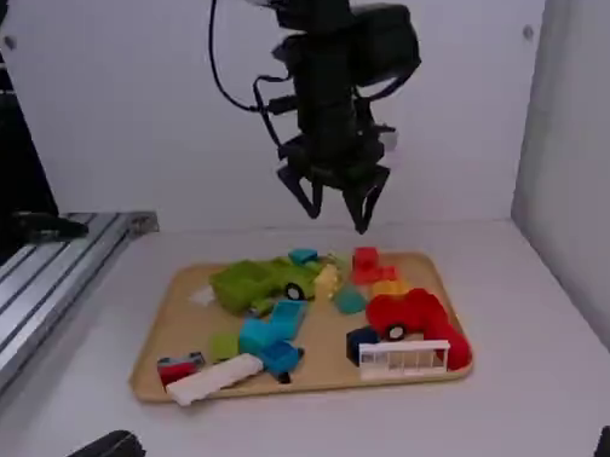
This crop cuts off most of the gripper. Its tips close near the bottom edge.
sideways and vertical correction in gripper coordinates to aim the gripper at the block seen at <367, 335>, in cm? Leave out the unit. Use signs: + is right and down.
-0.2, 21.5
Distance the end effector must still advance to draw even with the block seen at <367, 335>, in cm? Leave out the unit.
38.4
